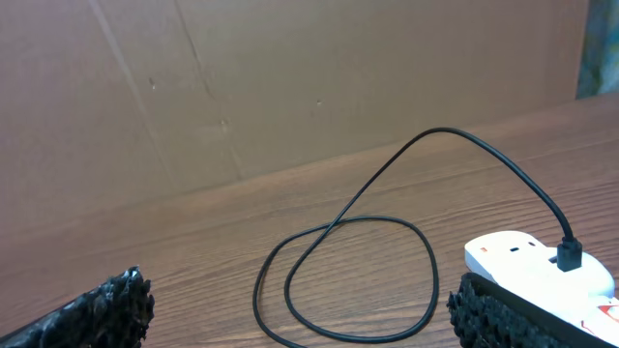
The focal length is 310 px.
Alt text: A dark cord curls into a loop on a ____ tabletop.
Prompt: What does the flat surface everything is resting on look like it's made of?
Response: It looks like wood, or a wood-effect finish.

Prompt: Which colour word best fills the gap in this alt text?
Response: Brown

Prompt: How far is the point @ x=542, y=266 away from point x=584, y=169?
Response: Somewhere around 10 in.

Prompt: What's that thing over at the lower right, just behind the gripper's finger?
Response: It's a rounded white object, perhaps an electrical fitting, with a black connector standing up from its top.

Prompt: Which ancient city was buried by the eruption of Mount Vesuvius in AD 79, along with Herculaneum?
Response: Pompeii was buried by that eruption.

